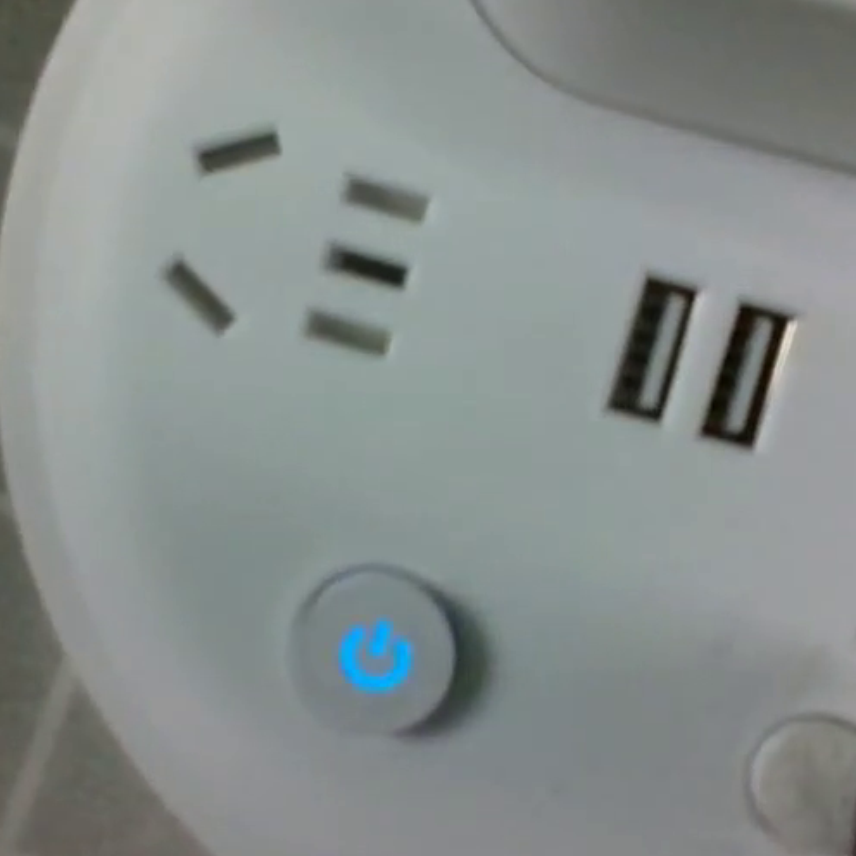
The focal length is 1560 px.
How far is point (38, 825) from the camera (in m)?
0.188
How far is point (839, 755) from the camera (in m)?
0.152
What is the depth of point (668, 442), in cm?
15.1
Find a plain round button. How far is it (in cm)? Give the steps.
Position in the image: (806, 779)
Edges: (792, 853), (816, 716)
Span in pixels = sqrt((816 - 792)^2 + (853 - 716)^2) = 139 px
Physical span ≈ 1.4 cm
Depth = focal length * physical span / span in pixels = 1560 * 1.4 / 139 = 15.7 cm
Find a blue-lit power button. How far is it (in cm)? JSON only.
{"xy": [373, 654], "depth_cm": 15.3}
